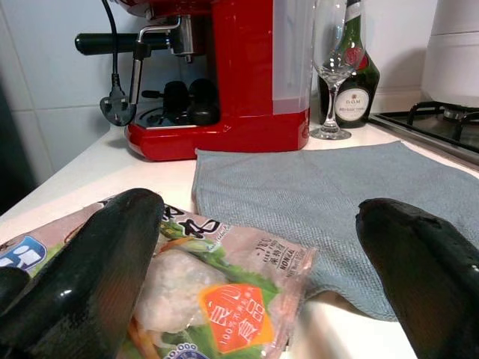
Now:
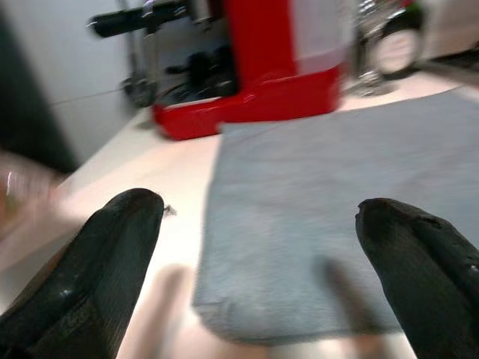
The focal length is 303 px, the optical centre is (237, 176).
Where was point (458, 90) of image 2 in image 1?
[401, 142]
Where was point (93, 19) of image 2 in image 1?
[77, 37]
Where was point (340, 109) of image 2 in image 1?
[305, 148]
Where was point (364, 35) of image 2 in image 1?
[328, 87]
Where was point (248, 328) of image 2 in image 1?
hidden
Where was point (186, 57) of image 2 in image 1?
[165, 84]
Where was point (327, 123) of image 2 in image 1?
[294, 159]
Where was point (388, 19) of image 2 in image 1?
[345, 77]
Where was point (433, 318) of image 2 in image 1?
on the gripper
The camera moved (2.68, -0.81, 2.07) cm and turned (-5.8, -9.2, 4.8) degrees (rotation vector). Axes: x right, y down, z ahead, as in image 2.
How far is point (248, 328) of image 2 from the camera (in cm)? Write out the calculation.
Match in image 1: hidden, so can't triangulate
Depth by eye: about 13.0 cm
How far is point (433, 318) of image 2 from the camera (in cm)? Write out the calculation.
Match in image 1: it moves with the camera, so can't triangulate
Depth by eye: about 6.8 cm
